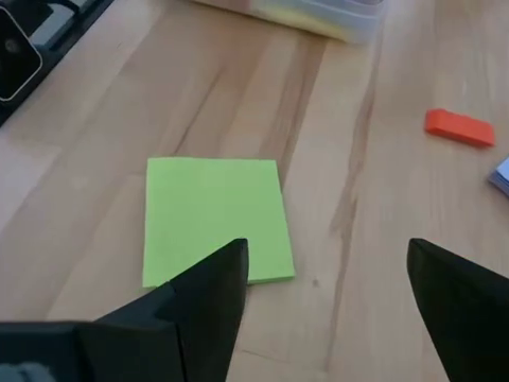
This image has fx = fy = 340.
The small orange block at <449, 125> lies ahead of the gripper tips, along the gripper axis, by 15.5 cm.
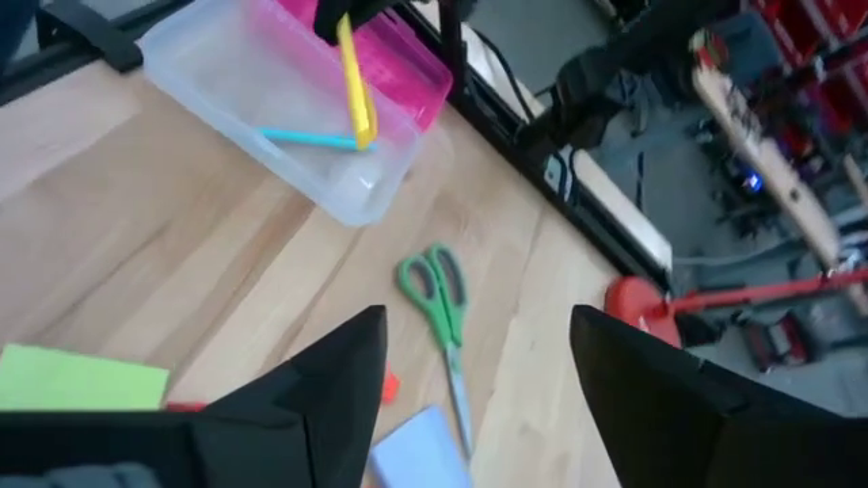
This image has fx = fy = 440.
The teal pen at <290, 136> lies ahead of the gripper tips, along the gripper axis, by 29.6 cm.
